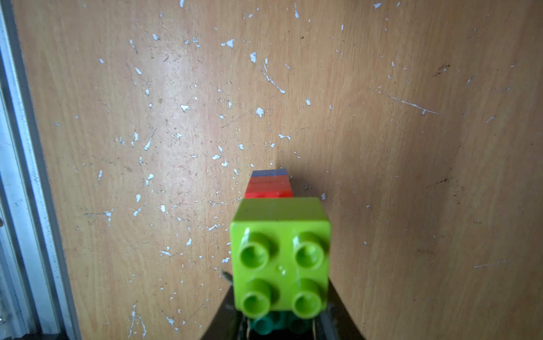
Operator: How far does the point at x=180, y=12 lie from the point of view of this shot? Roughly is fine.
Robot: 18 centimetres
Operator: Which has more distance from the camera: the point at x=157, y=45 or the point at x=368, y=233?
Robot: the point at x=368, y=233
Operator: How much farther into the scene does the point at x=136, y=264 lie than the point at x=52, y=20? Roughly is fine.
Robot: 6 centimetres
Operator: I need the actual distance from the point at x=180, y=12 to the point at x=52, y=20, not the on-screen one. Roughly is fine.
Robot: 12 centimetres
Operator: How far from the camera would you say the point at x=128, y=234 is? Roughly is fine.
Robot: 23 centimetres
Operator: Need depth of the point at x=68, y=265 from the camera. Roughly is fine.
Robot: 24 centimetres
